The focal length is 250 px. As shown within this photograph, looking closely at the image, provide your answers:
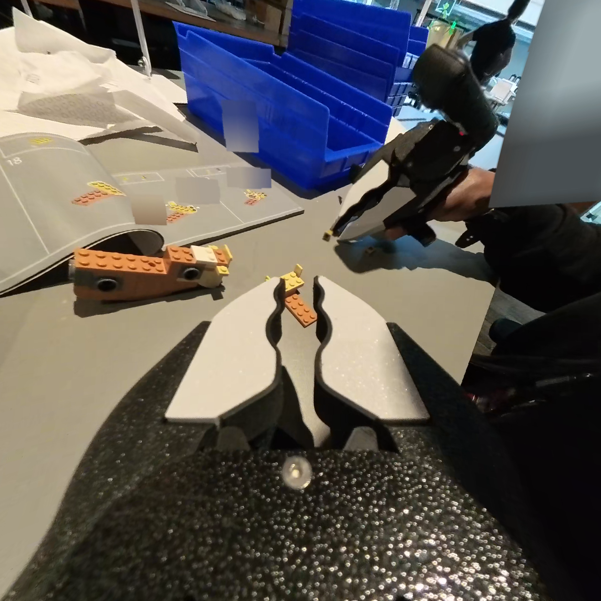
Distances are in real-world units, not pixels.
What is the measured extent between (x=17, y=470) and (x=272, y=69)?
661 mm

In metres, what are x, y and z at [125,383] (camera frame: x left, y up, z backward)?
(0.104, -0.049, -0.150)

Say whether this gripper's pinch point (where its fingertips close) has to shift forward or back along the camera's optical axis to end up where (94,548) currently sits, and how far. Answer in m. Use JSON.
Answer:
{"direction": "back", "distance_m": 0.103}

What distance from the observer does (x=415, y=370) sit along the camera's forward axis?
75 millimetres

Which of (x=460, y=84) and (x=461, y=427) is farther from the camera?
(x=460, y=84)

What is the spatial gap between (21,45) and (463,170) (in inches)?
19.27

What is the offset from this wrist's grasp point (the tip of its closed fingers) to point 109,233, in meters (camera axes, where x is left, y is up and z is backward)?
(0.132, 0.036, -0.032)

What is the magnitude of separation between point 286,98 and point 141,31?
0.344m

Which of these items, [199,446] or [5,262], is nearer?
[199,446]

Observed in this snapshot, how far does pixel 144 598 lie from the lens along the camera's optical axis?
0.117 ft

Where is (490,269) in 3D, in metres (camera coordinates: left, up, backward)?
(-0.281, 0.045, -0.373)

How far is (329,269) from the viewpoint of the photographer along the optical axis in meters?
0.271

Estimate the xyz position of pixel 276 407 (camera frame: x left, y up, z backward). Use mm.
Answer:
(7, -32, -75)

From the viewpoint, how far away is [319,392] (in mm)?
73

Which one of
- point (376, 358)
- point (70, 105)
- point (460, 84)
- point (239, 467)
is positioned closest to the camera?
point (239, 467)

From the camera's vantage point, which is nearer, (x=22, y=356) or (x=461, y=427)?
(x=461, y=427)

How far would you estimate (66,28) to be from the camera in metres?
1.308

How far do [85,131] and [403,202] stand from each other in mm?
363

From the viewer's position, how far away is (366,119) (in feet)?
1.460

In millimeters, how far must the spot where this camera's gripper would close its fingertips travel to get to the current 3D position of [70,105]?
347

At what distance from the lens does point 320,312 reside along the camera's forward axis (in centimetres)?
10.0

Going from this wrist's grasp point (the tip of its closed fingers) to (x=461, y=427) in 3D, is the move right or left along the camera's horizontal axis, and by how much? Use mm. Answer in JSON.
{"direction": "right", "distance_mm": 40}

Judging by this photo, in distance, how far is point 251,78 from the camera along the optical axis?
0.324 metres

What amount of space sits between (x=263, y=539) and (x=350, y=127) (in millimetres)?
562

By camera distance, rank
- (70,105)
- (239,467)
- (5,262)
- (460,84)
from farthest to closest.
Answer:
(70,105)
(460,84)
(5,262)
(239,467)

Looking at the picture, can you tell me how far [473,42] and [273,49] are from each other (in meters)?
0.442

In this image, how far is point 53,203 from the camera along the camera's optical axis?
179 mm
